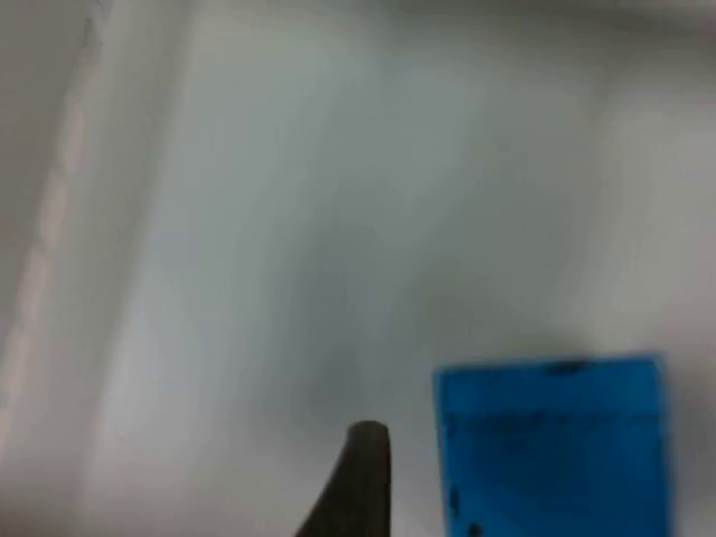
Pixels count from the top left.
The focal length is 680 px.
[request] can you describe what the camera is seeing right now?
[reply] it's a blurry close view of a pale grey surface with soft shadows across it. a blue block-like object with some dark marks sits at the lower right, and a dark gripper finger pokes in from the bottom edge.
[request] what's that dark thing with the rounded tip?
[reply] looks like a gripper finger
[request] Estimate the real-world distance between the blue block at 552,442 and the point at 39,41. A rough figure will do. Don't use digits.
[reply] Seven inches
[request] Find the depth of the blue block at 552,442. A rough figure will do. Don't use digits.
[reply] Seven inches
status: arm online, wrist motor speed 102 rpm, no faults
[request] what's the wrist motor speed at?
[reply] 102 rpm
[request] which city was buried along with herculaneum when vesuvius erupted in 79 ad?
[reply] pompeii was buried in that eruption too.
[request] The point at 549,185 is how far from the camera? A rough figure will do. Don't use digits.
[reply] Nine inches
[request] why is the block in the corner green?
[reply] it's not green, the block at the lower right is blue.
